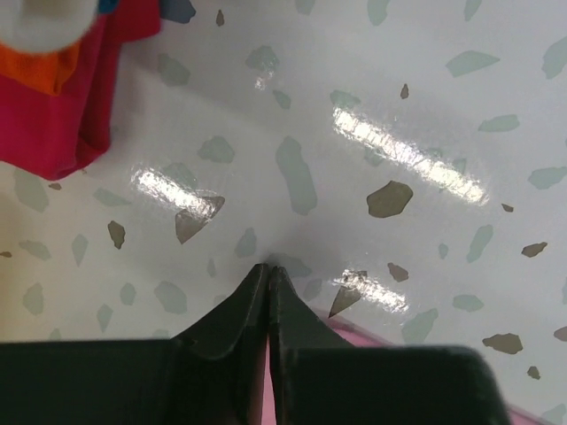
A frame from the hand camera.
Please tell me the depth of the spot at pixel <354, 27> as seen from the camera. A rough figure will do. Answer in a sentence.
From the lens, the spot at pixel <354, 27> is about 12 cm away.
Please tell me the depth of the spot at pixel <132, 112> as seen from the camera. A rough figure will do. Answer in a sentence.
From the lens, the spot at pixel <132, 112> is about 13 cm away.
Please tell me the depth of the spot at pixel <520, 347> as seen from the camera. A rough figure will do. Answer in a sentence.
From the lens, the spot at pixel <520, 347> is about 16 cm away.
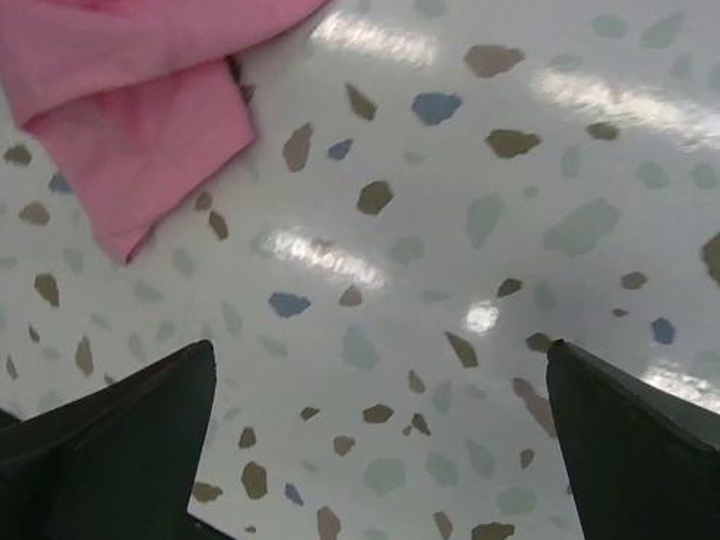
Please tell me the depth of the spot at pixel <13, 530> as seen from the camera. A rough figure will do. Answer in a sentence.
From the lens, the spot at pixel <13, 530> is about 7 cm away.
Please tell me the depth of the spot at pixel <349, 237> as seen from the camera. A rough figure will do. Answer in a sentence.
From the lens, the spot at pixel <349, 237> is about 24 cm away.
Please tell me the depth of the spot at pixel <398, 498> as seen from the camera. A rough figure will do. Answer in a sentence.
From the lens, the spot at pixel <398, 498> is about 24 cm away.
